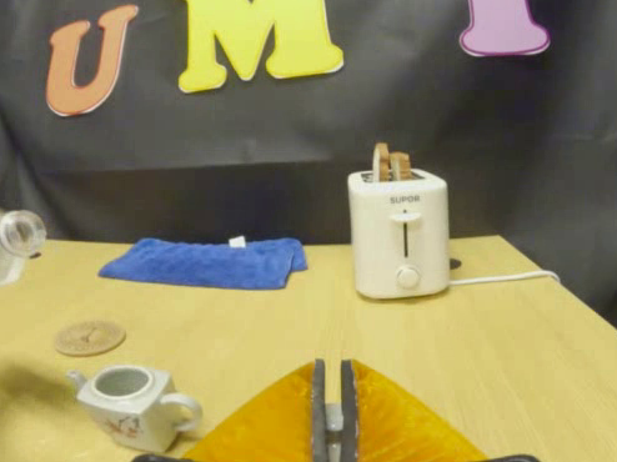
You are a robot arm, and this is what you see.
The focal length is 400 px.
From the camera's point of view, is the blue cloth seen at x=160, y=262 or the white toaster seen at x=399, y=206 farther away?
blue cloth
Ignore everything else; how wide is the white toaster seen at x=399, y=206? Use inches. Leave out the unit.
4.8
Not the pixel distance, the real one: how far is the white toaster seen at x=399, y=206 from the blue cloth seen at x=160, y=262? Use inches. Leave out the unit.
17.1
